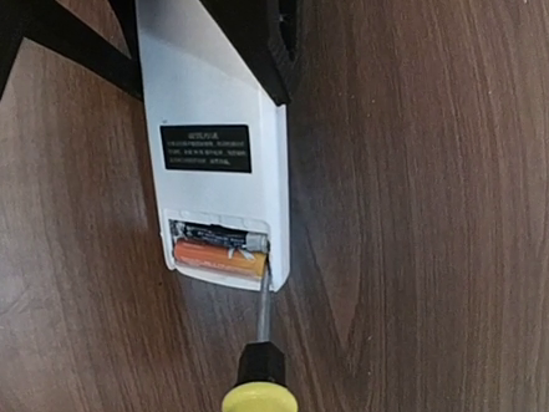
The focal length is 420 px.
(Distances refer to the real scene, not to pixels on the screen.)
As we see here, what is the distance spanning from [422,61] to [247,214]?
0.176 m

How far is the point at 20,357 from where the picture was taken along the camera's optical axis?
187 millimetres

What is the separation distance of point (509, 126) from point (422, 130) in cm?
8.9

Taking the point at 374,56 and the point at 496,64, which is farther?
the point at 496,64

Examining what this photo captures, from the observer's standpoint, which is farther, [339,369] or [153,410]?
[339,369]

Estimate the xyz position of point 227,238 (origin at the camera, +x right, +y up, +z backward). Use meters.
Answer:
(-0.018, -0.012, -0.162)

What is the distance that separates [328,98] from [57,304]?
18.4 centimetres

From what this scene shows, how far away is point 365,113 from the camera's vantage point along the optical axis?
241mm

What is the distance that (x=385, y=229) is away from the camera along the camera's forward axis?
0.818 feet

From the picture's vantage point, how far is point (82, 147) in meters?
0.193

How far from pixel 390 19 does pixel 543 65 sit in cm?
16.2

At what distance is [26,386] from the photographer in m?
0.188

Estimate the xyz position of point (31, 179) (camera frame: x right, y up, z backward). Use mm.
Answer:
(-120, 14, -186)

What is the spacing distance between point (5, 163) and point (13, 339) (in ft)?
0.303

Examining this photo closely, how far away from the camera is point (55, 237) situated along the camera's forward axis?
0.628 ft

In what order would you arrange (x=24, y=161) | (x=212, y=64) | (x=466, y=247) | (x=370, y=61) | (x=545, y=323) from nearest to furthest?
1. (x=212, y=64)
2. (x=24, y=161)
3. (x=370, y=61)
4. (x=466, y=247)
5. (x=545, y=323)

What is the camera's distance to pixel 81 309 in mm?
197

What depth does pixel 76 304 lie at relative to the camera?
0.196 m

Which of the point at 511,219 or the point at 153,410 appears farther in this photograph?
the point at 511,219

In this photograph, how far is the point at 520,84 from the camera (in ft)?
0.934

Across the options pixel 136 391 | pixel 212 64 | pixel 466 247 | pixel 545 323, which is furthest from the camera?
pixel 545 323

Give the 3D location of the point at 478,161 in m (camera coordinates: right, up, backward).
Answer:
(0.143, 0.032, -0.272)

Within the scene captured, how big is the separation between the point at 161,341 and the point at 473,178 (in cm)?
22.6
